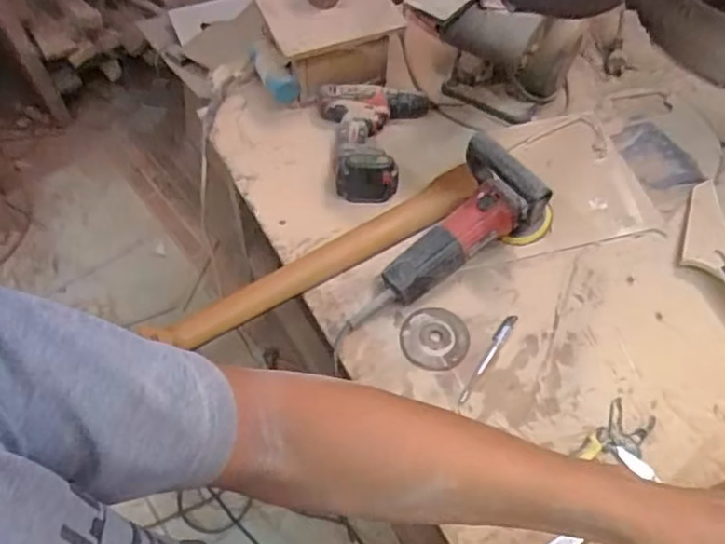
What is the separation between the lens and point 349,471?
0.356m

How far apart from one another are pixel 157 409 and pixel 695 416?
2.232 feet

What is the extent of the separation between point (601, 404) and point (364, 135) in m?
0.507

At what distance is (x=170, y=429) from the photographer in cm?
30.6

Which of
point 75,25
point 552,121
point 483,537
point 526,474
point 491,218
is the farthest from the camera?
point 75,25

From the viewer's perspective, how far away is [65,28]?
5.372 feet

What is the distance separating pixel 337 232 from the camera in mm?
884

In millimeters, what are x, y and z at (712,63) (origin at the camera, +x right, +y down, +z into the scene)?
(589, -351, 1044)

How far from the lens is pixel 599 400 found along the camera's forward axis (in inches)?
30.09

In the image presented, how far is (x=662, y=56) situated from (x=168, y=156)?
1357mm

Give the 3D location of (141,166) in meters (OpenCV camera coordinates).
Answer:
(-0.676, -0.323, 1.895)

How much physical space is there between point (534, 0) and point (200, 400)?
641 millimetres

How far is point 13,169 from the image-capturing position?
5.525 ft

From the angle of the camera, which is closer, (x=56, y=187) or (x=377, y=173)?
(x=377, y=173)

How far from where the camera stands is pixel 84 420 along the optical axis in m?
0.276

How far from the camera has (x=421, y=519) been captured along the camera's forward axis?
0.373 metres

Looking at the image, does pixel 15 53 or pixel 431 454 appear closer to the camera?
pixel 431 454

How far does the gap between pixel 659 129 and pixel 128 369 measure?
3.136ft

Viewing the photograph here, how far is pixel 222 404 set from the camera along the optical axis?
1.091 ft

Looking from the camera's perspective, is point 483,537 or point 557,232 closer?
point 483,537

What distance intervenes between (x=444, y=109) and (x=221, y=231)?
84.4 centimetres

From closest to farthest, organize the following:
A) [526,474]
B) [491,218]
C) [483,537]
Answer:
[526,474] < [483,537] < [491,218]

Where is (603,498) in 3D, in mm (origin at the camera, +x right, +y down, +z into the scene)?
(139, 131, 359)
